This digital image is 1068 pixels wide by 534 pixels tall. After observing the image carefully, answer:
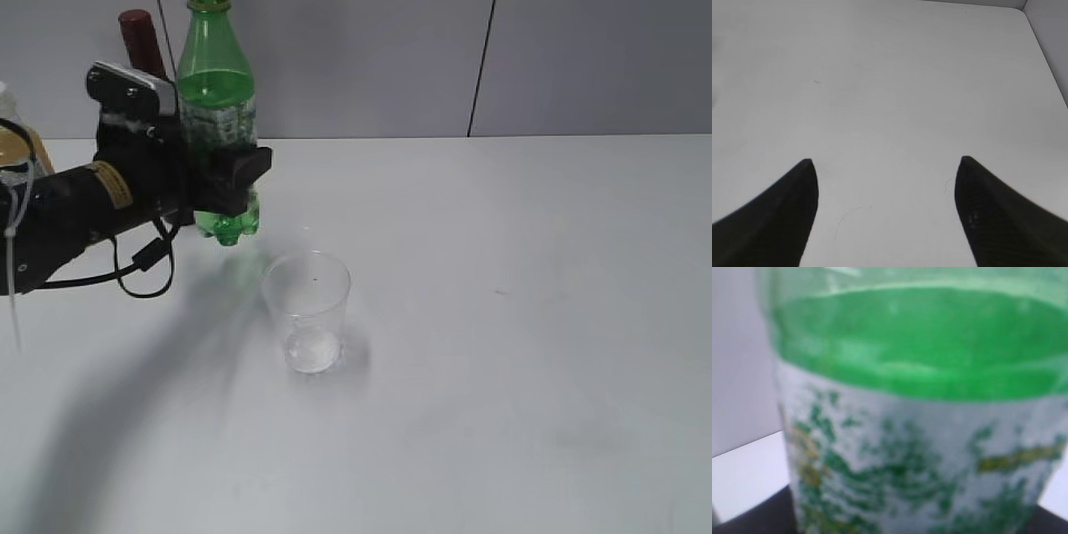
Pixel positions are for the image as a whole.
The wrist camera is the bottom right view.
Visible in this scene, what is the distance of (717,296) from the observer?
22.7 cm

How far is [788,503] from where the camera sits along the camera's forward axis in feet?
0.247

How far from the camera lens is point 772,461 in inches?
10.95

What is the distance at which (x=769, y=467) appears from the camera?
0.271 m

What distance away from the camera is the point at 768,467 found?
271 mm

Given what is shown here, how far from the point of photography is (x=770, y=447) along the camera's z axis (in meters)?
0.293

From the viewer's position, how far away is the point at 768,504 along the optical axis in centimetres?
7.4
